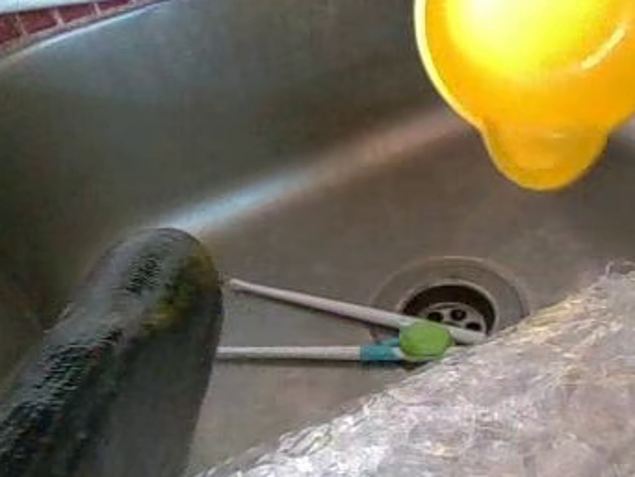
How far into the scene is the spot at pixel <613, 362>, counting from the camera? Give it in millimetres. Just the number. 135
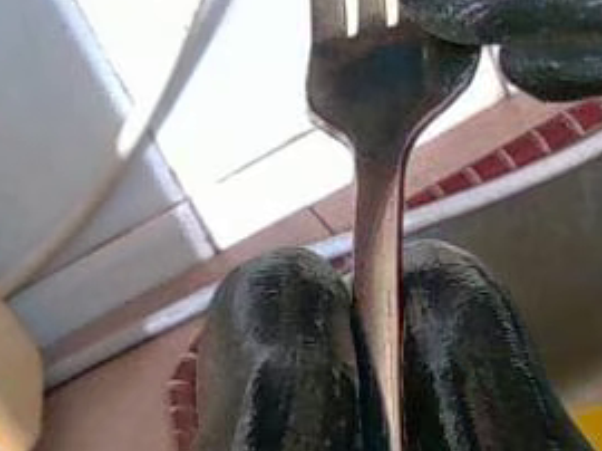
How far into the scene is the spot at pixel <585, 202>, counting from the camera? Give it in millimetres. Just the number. 444
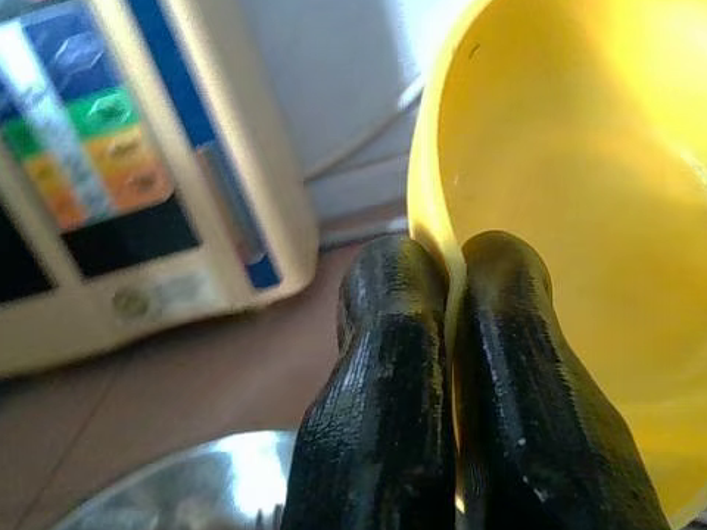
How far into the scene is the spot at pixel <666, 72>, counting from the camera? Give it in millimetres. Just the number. 154
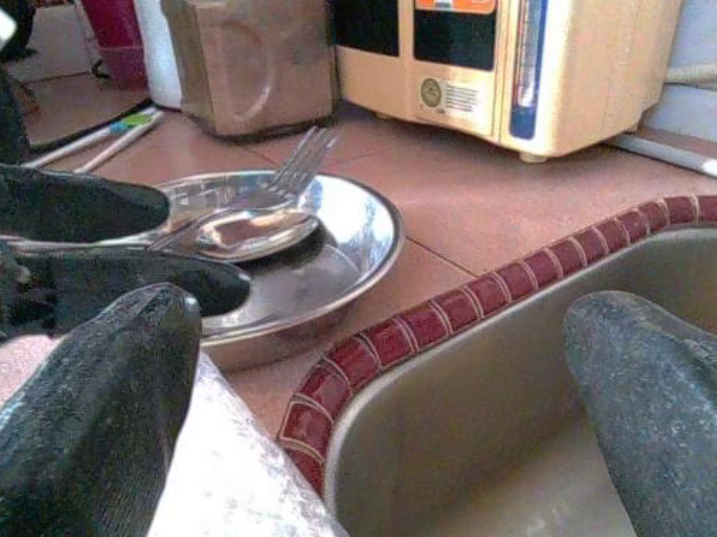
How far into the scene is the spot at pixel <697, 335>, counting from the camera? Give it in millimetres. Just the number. 76
